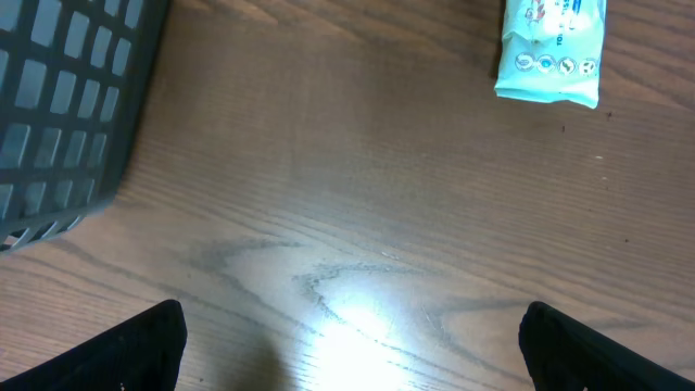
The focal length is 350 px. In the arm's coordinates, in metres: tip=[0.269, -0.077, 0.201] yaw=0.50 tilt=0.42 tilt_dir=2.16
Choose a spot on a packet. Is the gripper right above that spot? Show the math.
Packet: at (554, 30)
Spot straight below the gripper: (357, 225)
Error right in the image: about 0.143 m
Error up in the image: about 0.151 m
Image right, in the arm's axes = (cos(yaw), sin(yaw)) = (cos(0.50), sin(0.50)) = (0.878, 0.479)
Image up, in the arm's axes = (-sin(yaw), cos(yaw)) = (-0.479, 0.878)
Move = error right * image right + error up * image up = 0.143 * (0.878, 0.479) + 0.151 * (-0.479, 0.878) = (0.053, 0.201) m
Goal = tip + move = (0.269, -0.077) + (0.053, 0.201) = (0.322, 0.124) m
Distance to move = sqrt(0.053^2 + 0.201^2) = 0.208 m
Lined up (within 0.02 m)? 0.208 >= 0.02, so no
